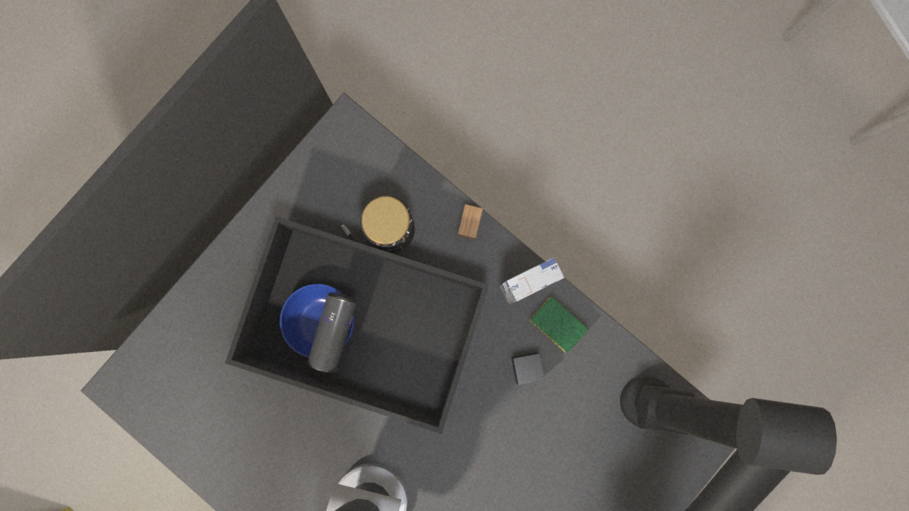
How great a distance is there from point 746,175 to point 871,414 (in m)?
0.80

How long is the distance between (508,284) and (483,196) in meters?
1.12

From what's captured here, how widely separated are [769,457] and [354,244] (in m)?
0.75

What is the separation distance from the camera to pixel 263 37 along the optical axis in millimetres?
1276

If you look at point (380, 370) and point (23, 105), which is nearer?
point (380, 370)

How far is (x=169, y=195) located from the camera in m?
1.41

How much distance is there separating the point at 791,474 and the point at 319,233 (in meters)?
1.70

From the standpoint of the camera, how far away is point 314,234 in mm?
1330

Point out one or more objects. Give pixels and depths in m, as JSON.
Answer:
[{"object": "block", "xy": [470, 221], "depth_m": 1.402}, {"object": "can", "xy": [331, 333], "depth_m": 1.316}]

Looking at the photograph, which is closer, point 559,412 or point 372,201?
point 372,201

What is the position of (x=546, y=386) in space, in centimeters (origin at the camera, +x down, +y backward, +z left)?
(23.8, -140.9, -16.7)

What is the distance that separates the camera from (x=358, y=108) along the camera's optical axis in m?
1.45

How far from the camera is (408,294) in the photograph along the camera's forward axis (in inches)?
55.86

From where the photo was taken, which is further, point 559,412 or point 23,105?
point 23,105

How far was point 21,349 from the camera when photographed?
53.08 inches

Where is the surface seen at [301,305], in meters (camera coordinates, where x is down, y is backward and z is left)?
(0.091, -1.407, 0.278)

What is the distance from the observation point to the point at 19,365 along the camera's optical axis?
90.54 inches

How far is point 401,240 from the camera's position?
131.4cm
